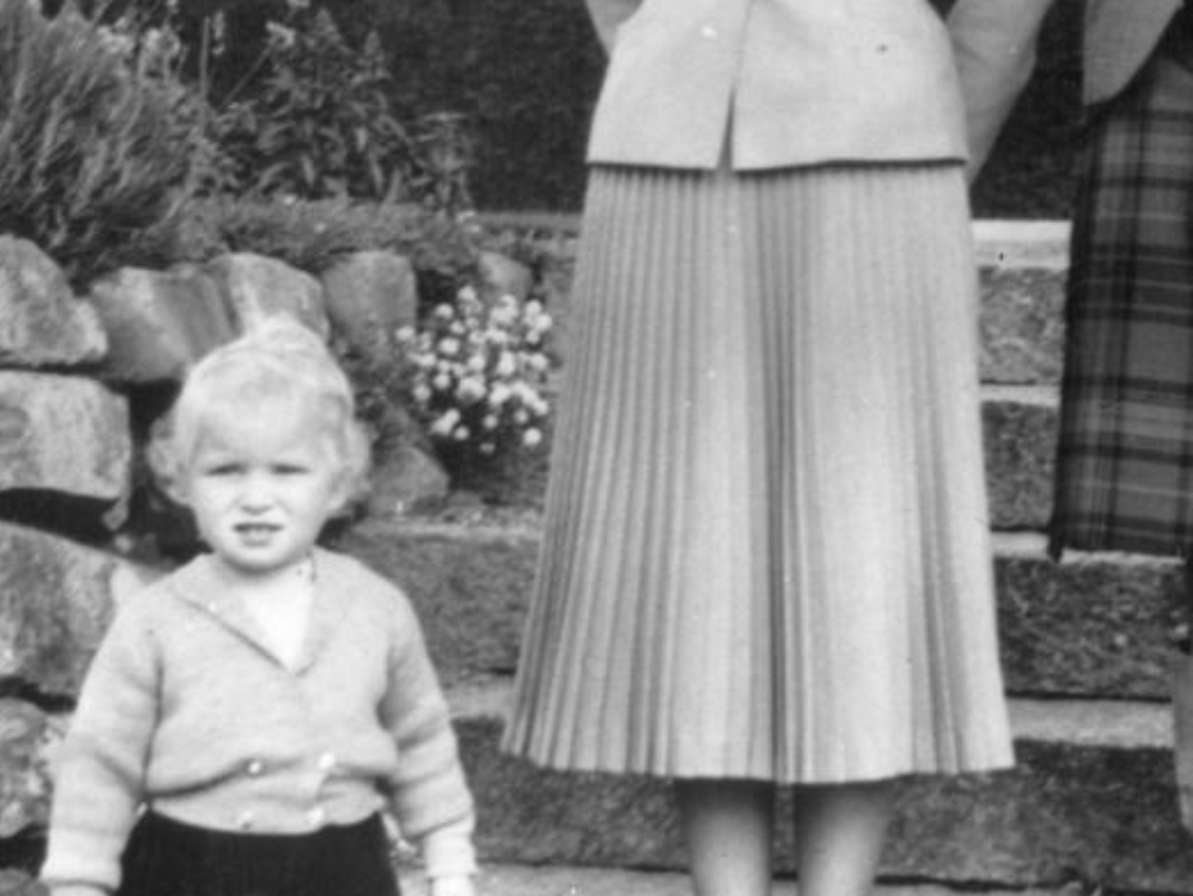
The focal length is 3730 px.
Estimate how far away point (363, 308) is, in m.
5.957
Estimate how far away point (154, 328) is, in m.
4.953
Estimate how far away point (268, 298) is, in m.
5.477
